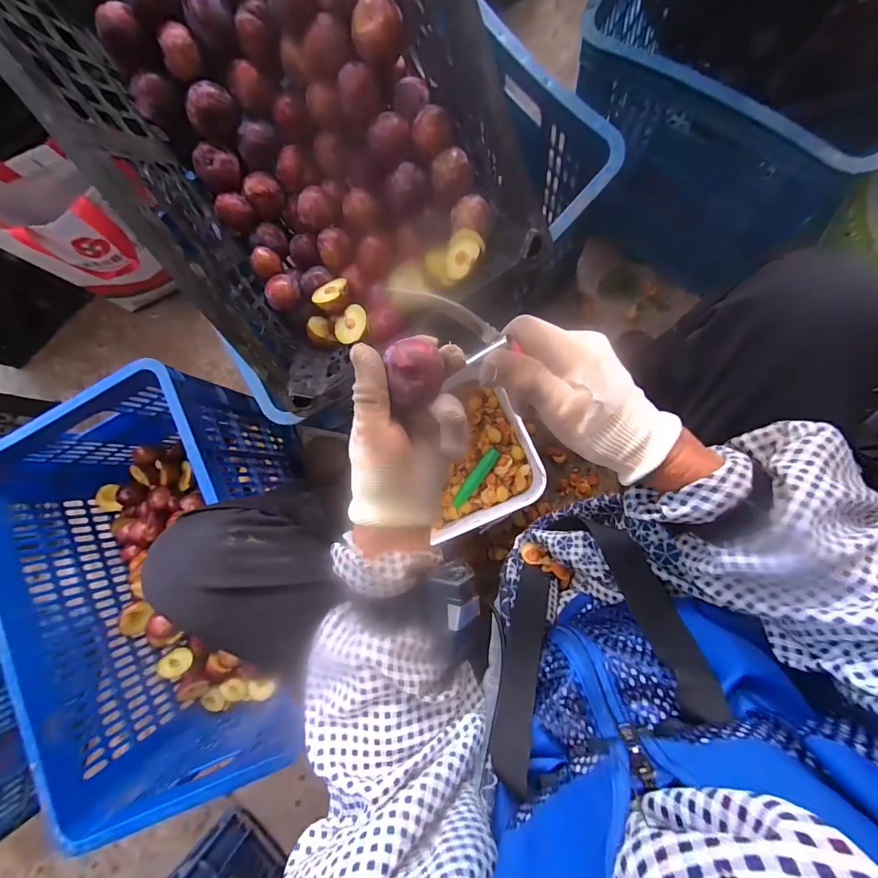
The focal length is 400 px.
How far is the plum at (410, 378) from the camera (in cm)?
29.5
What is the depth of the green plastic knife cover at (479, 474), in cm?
62.7
